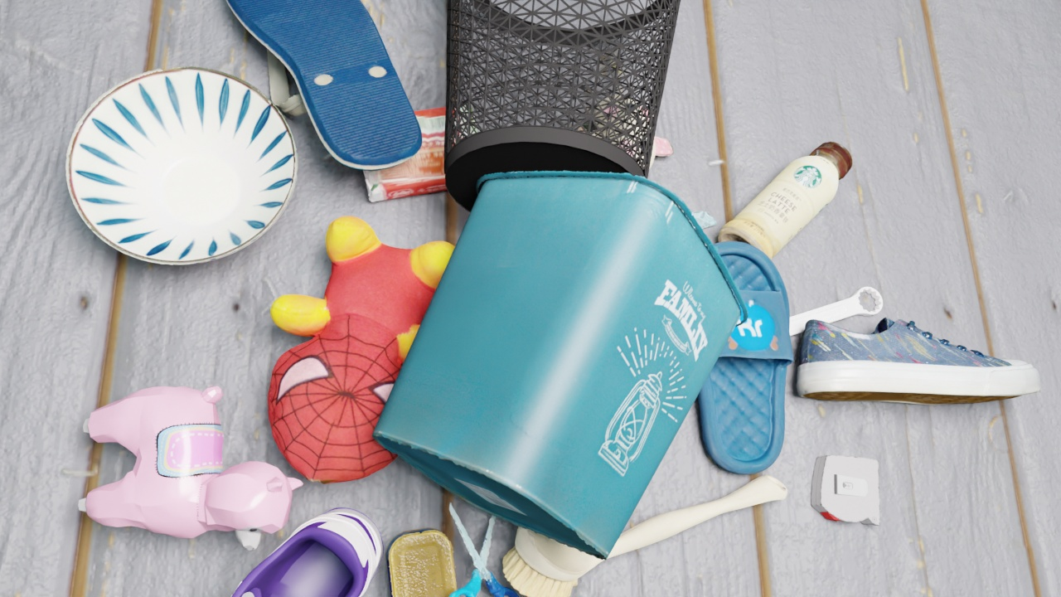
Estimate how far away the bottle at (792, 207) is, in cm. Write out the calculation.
Edge pixels: (746, 243), (845, 148)
Real size across the line of sight ≈ 13.7 cm
Size in the image = √((845 − 746)² + (243 − 148)²) = 137 px
Focal length ≈ 760 px
Depth = focal length × real size / size in the image = 760 × 13.7 / 137 = 76.0 cm
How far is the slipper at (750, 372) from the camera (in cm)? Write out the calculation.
Edge pixels: (759, 250), (734, 473)
Real size across the line of sight ≈ 20.4 cm
Size in the image = √((759 − 734)² + (473 − 250)²) = 224 px
Depth = focal length × real size / size in the image = 760 × 20.4 / 224 = 69.2 cm
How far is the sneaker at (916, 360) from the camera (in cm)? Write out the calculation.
Edge pixels: (798, 363), (1038, 372)
Real size across the line of sight ≈ 22.8 cm
Size in the image = √((1038 − 798)² + (372 − 363)²) = 240 px
Depth = focal length × real size / size in the image = 760 × 22.8 / 240 = 72.2 cm
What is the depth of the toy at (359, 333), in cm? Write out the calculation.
Edge pixels: (371, 227), (300, 474)
Real size across the line of sight ≈ 21.1 cm
Size in the image = √((371 − 300)² + (474 − 227)²) = 257 px
Depth = focal length × real size / size in the image = 760 × 21.1 / 257 = 62.4 cm
